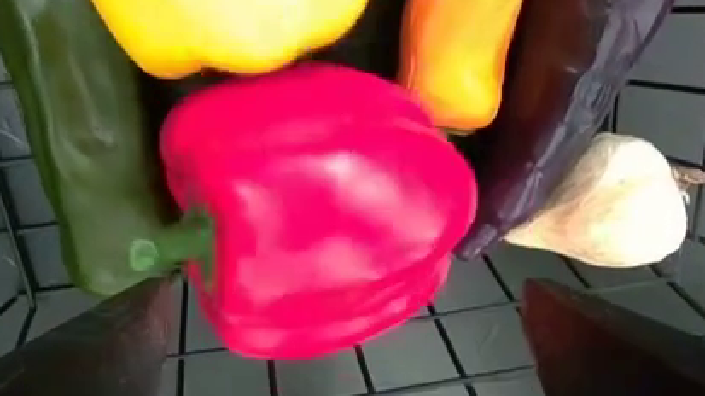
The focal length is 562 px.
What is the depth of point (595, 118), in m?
0.18
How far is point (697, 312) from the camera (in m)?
0.25
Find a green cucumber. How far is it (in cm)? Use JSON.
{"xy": [81, 114], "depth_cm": 15.6}
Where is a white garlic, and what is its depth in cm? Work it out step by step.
Pixel: (609, 200)
Opposite edges: (590, 263), (641, 139)
Apparent size = sqrt((641 - 590)^2 + (263 - 139)^2) = 134 px
Actual size: about 4.5 cm
Distance = focal length * actual size / apparent size = 562 * 4.5 / 134 = 18.9 cm
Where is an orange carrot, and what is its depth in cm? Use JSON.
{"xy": [474, 12], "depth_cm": 15.8}
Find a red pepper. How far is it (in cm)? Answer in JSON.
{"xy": [311, 210], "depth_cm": 12.8}
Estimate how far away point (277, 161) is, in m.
0.12
